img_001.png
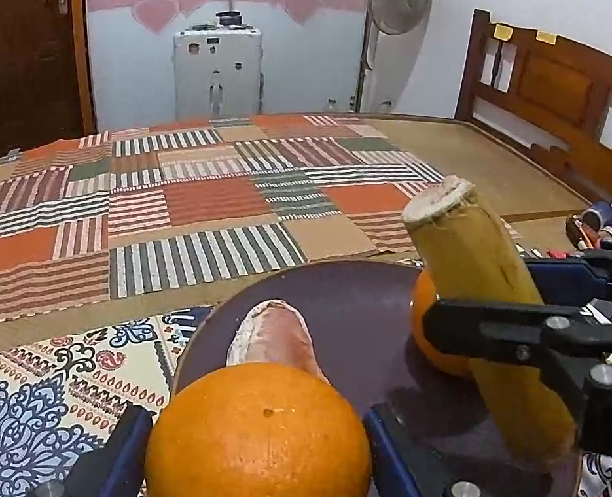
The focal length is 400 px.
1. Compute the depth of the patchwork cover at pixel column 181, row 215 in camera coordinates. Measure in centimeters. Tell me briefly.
Its depth is about 68.5 centimeters.
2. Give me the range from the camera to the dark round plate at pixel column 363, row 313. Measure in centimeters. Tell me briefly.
Around 22.2 centimeters.
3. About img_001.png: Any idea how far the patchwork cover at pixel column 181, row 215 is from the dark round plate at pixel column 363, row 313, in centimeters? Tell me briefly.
Around 53.5 centimeters.
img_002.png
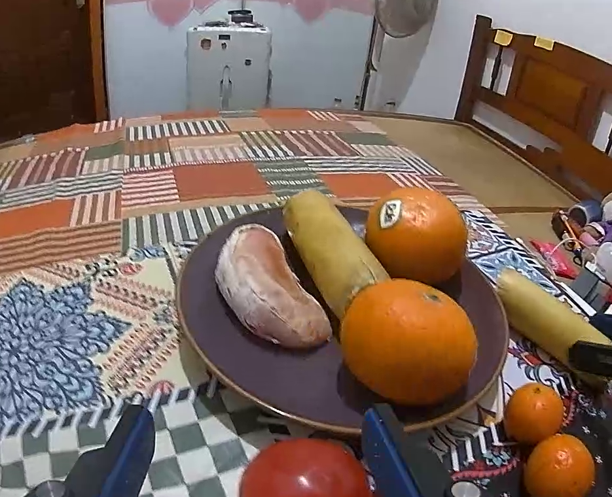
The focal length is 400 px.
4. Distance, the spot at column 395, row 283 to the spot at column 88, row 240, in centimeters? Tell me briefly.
Looks like 57.3 centimeters.
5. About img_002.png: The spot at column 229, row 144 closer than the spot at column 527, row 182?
Yes
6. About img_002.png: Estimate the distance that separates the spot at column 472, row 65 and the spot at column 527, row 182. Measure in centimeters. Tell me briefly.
That's roughly 68.7 centimeters.
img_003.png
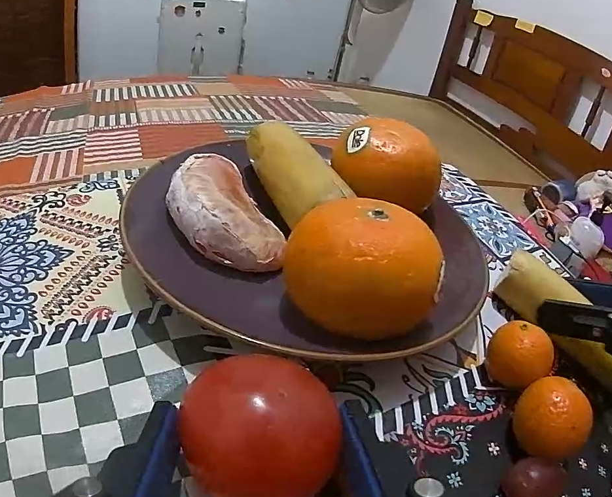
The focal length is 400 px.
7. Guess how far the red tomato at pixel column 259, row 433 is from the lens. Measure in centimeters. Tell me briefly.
I'd say 8.9 centimeters.
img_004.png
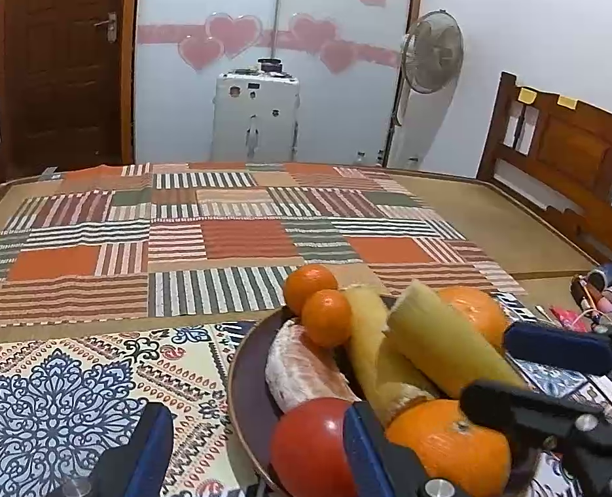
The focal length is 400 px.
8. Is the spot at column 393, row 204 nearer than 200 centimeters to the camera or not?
Yes
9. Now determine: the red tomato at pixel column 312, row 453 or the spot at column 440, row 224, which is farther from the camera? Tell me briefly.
The spot at column 440, row 224 is further.
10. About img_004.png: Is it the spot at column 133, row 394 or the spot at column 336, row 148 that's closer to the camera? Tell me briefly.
Pretty sure it's the spot at column 133, row 394.
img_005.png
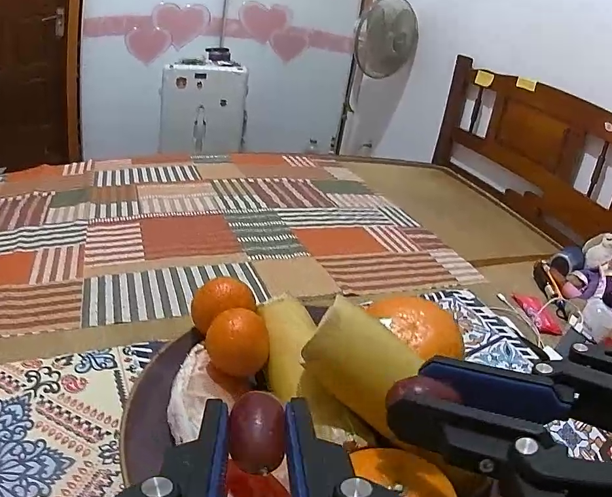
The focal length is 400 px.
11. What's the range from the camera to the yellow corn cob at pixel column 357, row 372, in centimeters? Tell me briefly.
Roughly 15.1 centimeters.
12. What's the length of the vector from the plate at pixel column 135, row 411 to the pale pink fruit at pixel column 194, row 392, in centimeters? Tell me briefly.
approx 3.1 centimeters
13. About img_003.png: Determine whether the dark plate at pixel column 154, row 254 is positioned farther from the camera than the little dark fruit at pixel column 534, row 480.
Yes
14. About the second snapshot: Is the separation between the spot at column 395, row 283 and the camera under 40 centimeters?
Yes
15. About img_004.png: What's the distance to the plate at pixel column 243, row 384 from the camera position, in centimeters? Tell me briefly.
Around 20.9 centimeters.
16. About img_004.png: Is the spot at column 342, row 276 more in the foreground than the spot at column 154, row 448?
No
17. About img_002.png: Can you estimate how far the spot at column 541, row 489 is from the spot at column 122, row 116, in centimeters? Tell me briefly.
Close to 217.6 centimeters.
